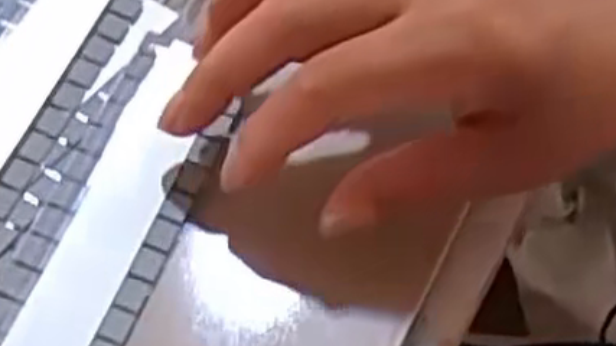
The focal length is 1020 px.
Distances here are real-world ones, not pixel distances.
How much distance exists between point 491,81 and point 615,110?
40 millimetres

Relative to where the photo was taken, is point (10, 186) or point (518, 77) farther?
point (10, 186)

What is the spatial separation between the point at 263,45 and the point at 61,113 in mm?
75

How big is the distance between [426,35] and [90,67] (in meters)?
0.119

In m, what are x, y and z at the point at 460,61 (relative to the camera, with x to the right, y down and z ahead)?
(0.039, -0.029, 0.263)

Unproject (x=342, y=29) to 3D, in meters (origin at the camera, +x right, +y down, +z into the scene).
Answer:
(0.009, -0.039, 0.281)

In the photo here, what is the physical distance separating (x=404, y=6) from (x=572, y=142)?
0.194ft

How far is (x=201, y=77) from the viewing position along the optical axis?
29.0cm

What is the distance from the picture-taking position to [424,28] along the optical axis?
0.872 feet

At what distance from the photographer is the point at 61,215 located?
0.300 metres

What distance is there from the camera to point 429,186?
28.6 cm

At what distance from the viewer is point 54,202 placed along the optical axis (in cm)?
30.2

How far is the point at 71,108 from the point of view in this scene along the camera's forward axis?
0.319 metres

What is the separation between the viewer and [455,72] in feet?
0.869

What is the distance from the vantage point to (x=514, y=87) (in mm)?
270

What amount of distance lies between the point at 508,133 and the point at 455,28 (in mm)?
34

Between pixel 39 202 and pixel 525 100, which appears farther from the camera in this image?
pixel 39 202

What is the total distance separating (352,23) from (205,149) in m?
0.068

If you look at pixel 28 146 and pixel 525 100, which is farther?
pixel 28 146

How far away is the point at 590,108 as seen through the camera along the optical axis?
281mm

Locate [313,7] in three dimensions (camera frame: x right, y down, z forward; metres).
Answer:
(0.002, -0.046, 0.281)
